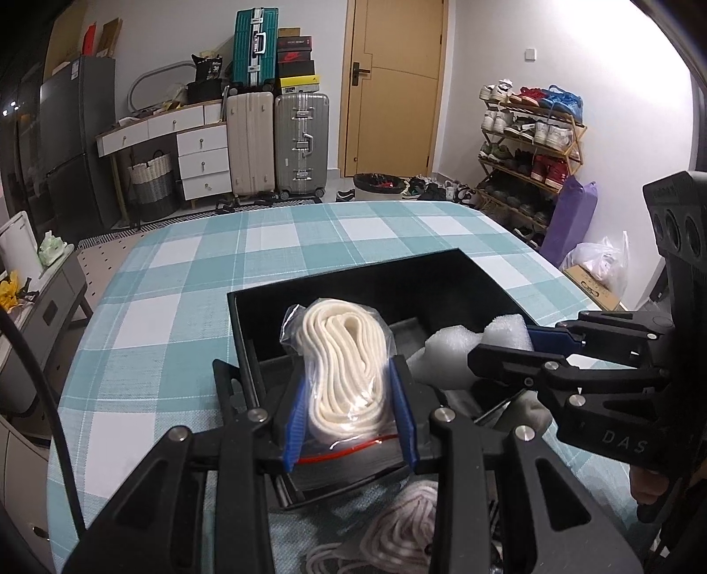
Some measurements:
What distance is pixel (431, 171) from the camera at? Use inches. Depth: 94.1 in.
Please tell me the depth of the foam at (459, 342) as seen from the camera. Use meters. Around 0.152 m.
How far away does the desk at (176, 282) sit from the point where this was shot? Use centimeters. About 27.8 cm.
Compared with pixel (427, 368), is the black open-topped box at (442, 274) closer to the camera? No.
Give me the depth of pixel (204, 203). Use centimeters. Depth: 161.9 cm.
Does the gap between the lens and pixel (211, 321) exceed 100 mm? Yes.
